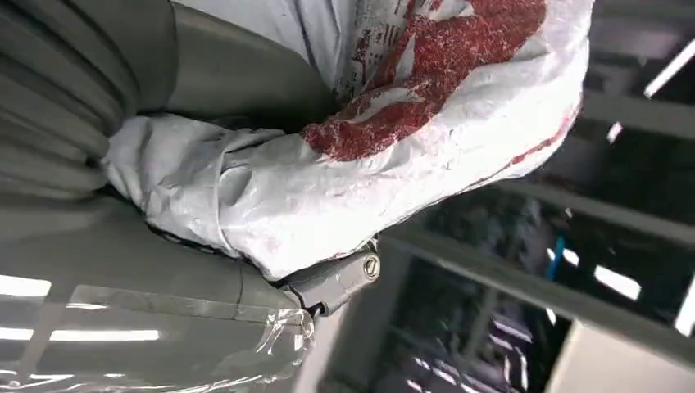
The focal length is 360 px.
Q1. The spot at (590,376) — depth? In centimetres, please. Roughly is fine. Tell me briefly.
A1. The spot at (590,376) has a depth from the camera of 200 cm.

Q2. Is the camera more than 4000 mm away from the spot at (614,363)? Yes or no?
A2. no

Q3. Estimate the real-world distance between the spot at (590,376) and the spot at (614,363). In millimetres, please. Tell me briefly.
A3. A string stretched from the spot at (590,376) to the spot at (614,363) would measure 146 mm.

